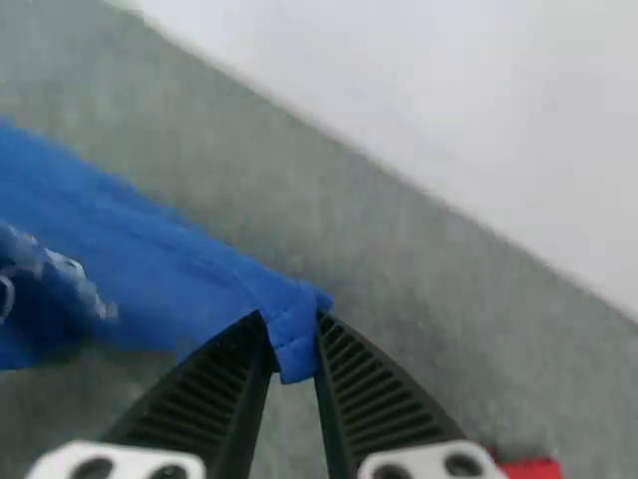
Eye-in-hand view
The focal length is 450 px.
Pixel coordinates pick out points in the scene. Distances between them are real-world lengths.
distance between the spot at pixel column 392, row 424 and the spot at pixel column 590, row 95: 35cm
the spot at pixel column 456, row 90 ↔ the spot at pixel column 496, row 50 distance: 5cm
nearest to cam (the spot at pixel column 456, row 90|the spot at pixel column 392, row 424): the spot at pixel column 392, row 424
closer to viewer the spot at pixel column 313, row 390 vs the spot at pixel column 351, row 176: the spot at pixel column 313, row 390
direct distance the spot at pixel column 386, row 214–the spot at pixel column 351, row 176: 5cm
estimated depth of the spot at pixel column 590, row 95: 35cm
the spot at pixel column 386, row 214 depth: 44cm
the spot at pixel column 496, row 50 distance from lens: 35cm
